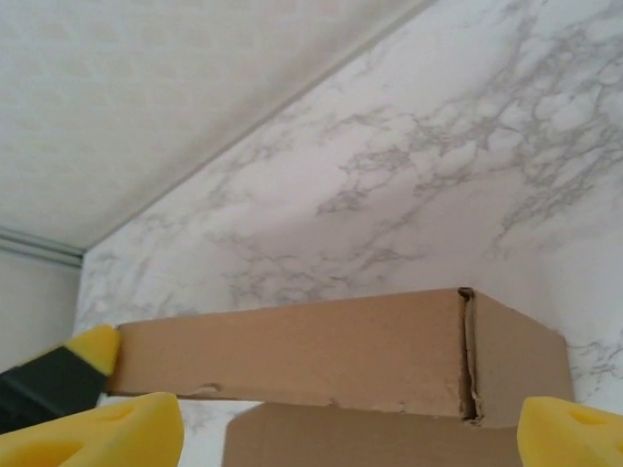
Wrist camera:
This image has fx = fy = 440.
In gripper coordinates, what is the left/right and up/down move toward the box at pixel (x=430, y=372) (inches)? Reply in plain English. To line the gripper up with the box at pixel (x=430, y=372) in its own frame, it should move 1.2 inches to the right and 1.7 inches down.
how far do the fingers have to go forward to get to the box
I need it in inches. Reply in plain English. Counting only the direction the gripper points, the box is ahead of the jaw tips by 2.5 inches.
